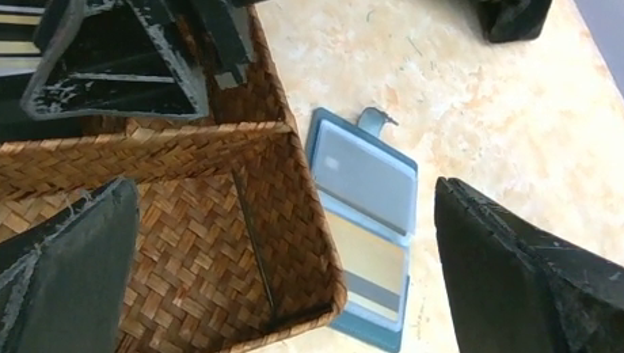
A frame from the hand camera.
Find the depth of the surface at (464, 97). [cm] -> 57.7 centimeters.
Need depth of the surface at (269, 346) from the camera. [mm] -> 367 millimeters.
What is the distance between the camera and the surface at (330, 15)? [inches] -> 20.0 inches.
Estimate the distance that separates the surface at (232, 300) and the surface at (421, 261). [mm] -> 168 millimeters.
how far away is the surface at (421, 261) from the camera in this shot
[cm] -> 46.5 centimeters.
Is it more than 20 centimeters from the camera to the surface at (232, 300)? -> Yes.
